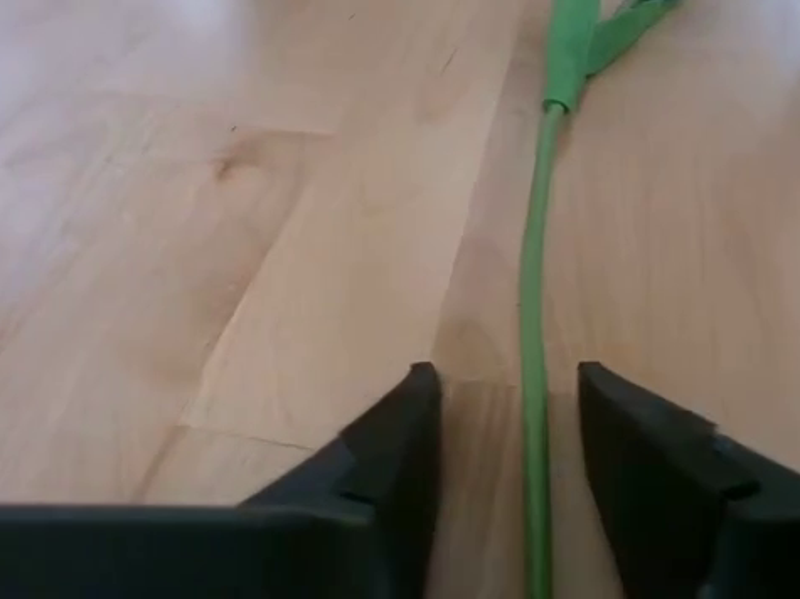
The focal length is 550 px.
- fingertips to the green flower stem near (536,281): 0.03 m.
